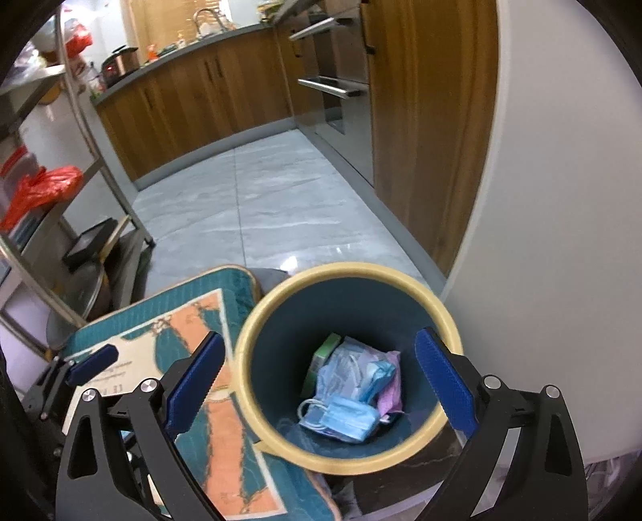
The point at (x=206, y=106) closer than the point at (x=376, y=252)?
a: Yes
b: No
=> b
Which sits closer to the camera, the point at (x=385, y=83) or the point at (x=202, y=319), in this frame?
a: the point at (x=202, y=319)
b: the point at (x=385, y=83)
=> a
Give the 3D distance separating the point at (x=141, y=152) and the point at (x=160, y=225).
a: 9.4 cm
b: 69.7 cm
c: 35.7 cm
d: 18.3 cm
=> b
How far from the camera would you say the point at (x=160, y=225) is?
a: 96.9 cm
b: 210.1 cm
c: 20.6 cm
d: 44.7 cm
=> a
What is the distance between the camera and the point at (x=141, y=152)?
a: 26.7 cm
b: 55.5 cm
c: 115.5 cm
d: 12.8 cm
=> c
